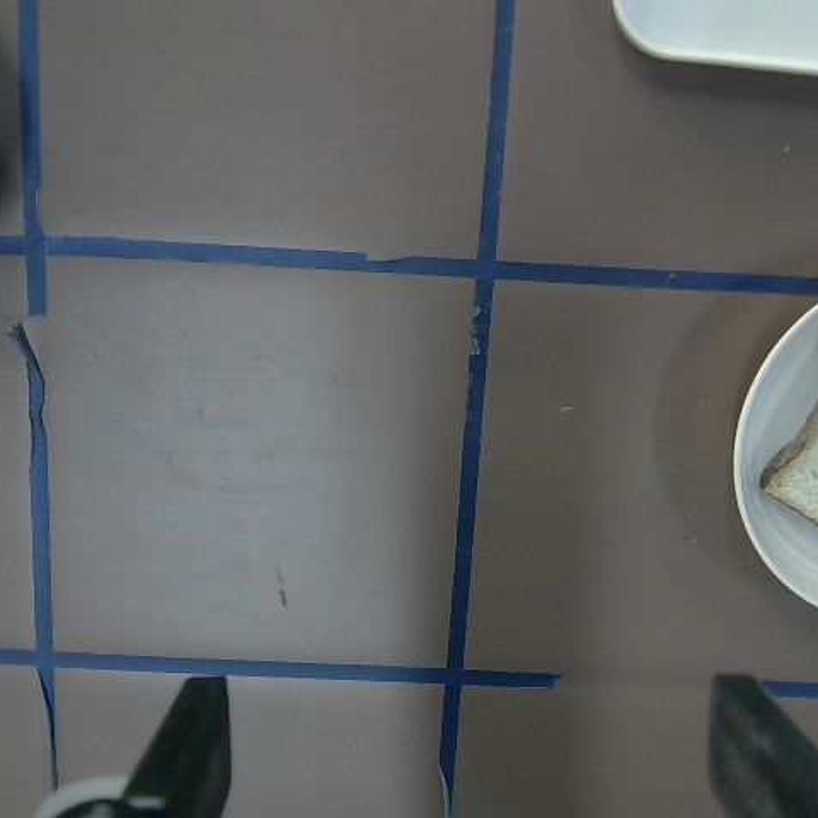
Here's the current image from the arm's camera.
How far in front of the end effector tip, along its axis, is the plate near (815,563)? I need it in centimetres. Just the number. 28.9
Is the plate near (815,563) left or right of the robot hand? right
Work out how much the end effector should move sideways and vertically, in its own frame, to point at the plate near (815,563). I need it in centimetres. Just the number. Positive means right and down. (22.2, 6.2)
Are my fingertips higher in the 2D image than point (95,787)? yes
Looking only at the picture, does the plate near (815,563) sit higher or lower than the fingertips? higher
